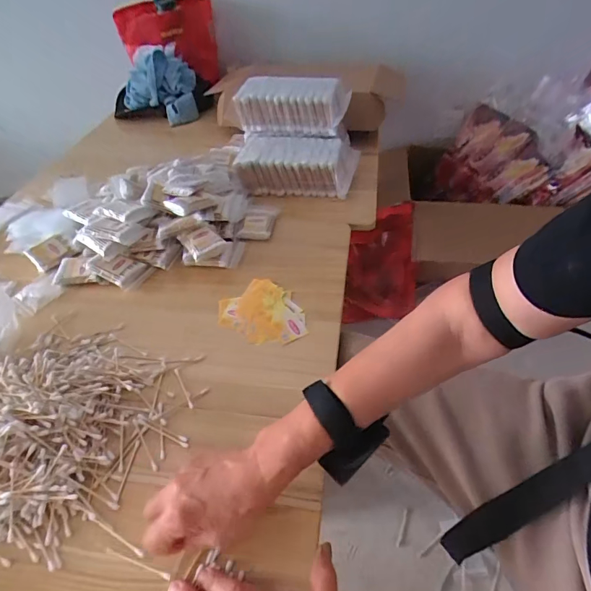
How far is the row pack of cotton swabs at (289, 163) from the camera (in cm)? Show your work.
Edge pixels: (233, 163), (357, 168)
Actual size: about 25.0 cm
Apparent size = sqrt((357 - 233)^2 + (168 - 163)^2) = 124 px
Focal length: about 400 px
Depth = focal length * actual size / apparent size = 400 * 25.0 / 124 = 80.6 cm
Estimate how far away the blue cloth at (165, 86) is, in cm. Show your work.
Edge pixels: (171, 46), (171, 126)
Actual size: about 22.3 cm
Apparent size = 126 - 46 = 80 px
Depth = focal length * actual size / apparent size = 400 * 22.3 / 80 = 111.5 cm
